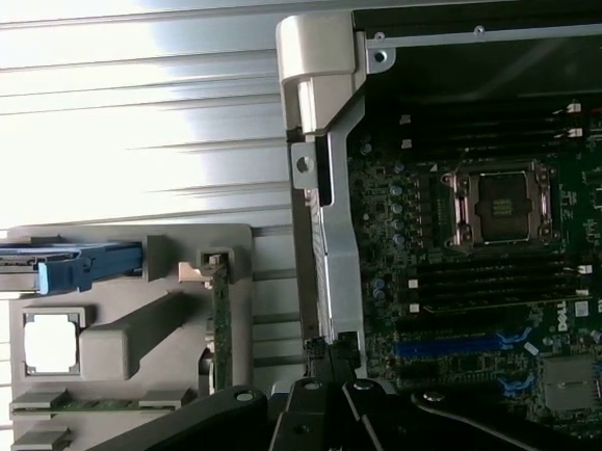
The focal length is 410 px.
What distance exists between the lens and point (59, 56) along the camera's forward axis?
370mm

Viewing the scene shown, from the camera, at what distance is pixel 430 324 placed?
350 mm

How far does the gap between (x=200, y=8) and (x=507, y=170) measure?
1.000ft

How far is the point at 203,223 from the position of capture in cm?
36.6

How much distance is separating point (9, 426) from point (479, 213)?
467 millimetres

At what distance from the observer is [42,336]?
13.74 inches

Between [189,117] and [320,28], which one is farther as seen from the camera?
[189,117]

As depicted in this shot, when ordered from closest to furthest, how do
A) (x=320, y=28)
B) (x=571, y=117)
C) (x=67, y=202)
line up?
(x=320, y=28)
(x=571, y=117)
(x=67, y=202)

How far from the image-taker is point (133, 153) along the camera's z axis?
37.1cm

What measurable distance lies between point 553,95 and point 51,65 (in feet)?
1.44

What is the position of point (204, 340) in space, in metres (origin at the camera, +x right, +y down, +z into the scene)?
(-0.087, 0.103, 0.366)

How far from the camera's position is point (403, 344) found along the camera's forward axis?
13.74 inches

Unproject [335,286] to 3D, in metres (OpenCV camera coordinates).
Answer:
(0.017, 0.030, 0.201)

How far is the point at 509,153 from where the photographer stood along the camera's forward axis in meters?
0.35

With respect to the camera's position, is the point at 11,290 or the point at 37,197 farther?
the point at 37,197

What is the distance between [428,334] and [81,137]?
35.5cm

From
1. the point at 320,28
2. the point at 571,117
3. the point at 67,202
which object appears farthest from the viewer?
the point at 67,202

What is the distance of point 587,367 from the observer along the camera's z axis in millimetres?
347

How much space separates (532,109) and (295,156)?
0.813 ft

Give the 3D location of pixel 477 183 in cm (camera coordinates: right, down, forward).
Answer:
(15.1, -3.6, 34.8)

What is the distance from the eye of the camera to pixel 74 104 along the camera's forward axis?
37.1 centimetres

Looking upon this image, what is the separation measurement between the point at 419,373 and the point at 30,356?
0.34 meters

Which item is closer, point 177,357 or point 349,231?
point 349,231
